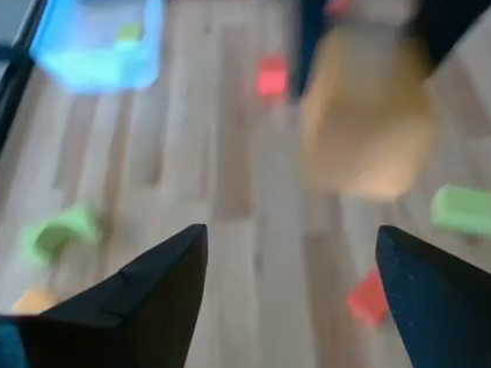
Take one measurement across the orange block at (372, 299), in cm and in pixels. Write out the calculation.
Actual size ~ 2.9 cm
Edges: (358, 286), (386, 312)
Apparent size = sqrt((386 - 358)**2 + (312 - 286)**2) = 38 px
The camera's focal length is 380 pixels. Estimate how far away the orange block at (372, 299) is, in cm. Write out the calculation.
Depth = focal length * actual size / apparent size = 380 * 2.9 / 38 = 29.0 cm
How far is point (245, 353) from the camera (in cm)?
29.6
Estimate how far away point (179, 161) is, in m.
0.395
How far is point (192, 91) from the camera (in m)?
0.447
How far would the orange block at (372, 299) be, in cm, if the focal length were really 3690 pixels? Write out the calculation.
Depth = focal length * actual size / apparent size = 3690 * 2.9 / 38 = 281.6 cm
